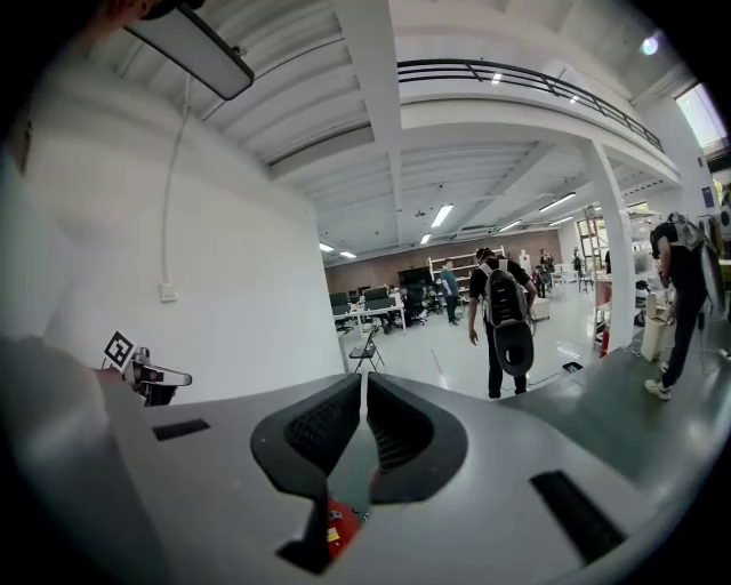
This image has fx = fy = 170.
> Tell me: the surface at (x=359, y=258) or the surface at (x=281, y=144), which is nearer the camera?
the surface at (x=281, y=144)
> Estimate the camera's range to the surface at (x=419, y=265). Give it in meters. A rough figure will do.
roughly 5.2 m
> Relative to the camera, is the surface at (x=400, y=238) farther off than the surface at (x=403, y=370)?
yep
> In terms of depth, which comes first from the camera: the surface at (x=436, y=319) or the surface at (x=306, y=350)?
the surface at (x=306, y=350)
> Could you tell me how far apart the surface at (x=436, y=319) and the surface at (x=400, y=238) really are in meters? A rough figure will do.
roughly 2.8 m
